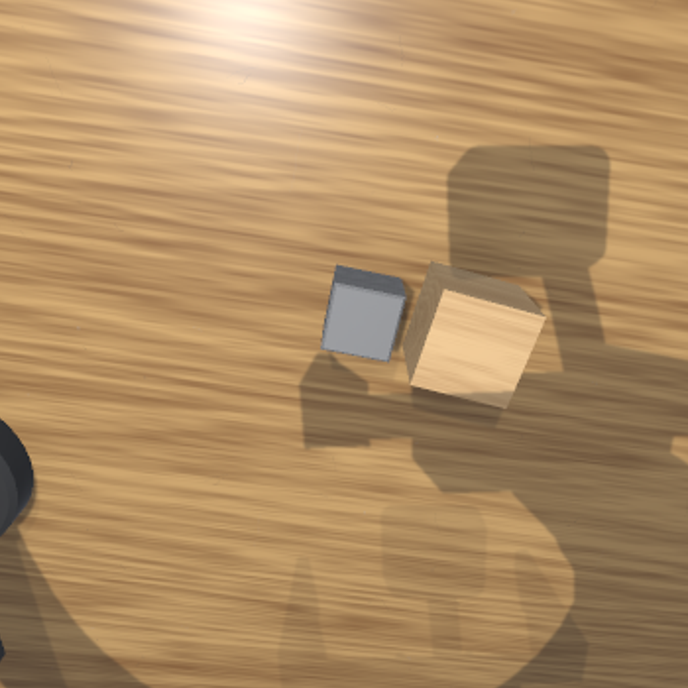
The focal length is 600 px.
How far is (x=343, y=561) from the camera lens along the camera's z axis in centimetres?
34.4

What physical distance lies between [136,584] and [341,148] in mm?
274

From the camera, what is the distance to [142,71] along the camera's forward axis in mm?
248

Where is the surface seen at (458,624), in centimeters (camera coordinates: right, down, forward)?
(7.1, 17.4, 36.3)

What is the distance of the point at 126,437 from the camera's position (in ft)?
1.03

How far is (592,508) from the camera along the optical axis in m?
0.33

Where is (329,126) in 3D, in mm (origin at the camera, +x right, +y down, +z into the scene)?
(-6, -91, 254)

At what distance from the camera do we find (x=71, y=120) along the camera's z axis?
255 mm

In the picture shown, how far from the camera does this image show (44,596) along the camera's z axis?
14.05 inches

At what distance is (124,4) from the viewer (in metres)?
0.24

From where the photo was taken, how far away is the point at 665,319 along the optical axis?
0.934ft

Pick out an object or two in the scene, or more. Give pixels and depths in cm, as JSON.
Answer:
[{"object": "block", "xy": [362, 313], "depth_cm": 25.3}, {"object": "cube", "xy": [470, 335], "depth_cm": 24.2}]
